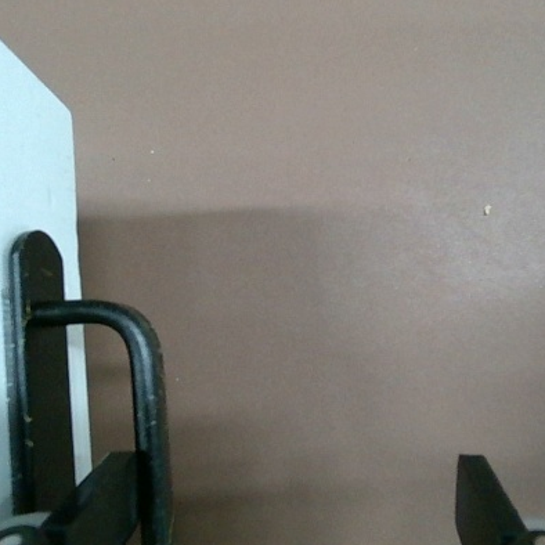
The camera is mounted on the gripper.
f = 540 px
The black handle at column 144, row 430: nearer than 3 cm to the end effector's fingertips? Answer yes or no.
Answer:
No
